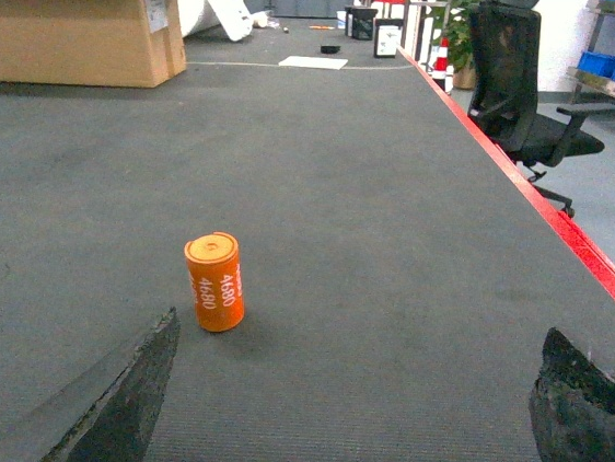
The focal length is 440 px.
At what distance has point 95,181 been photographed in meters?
0.68

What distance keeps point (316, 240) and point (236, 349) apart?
0.20m

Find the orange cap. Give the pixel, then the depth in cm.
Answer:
(216, 281), 36.8 cm

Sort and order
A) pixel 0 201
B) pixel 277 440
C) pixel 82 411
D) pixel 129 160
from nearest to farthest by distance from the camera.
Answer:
pixel 82 411 → pixel 277 440 → pixel 0 201 → pixel 129 160

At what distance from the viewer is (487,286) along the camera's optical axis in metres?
0.47

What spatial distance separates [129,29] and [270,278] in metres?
0.92

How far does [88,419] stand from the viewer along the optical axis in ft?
0.22

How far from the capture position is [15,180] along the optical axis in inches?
26.55

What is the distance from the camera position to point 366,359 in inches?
14.90

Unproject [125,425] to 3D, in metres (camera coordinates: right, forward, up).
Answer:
(-0.032, 0.078, -0.035)

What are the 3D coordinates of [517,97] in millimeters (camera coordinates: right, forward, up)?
(881, 1845, 560)

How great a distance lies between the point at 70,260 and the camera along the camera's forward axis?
1.619 feet

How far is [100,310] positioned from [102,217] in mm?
196

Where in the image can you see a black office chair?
(514, 66)

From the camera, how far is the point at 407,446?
0.32 meters

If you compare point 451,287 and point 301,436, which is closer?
point 301,436

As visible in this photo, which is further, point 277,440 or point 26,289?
point 26,289

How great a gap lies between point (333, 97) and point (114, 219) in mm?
705

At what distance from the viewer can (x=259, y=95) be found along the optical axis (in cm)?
111.1
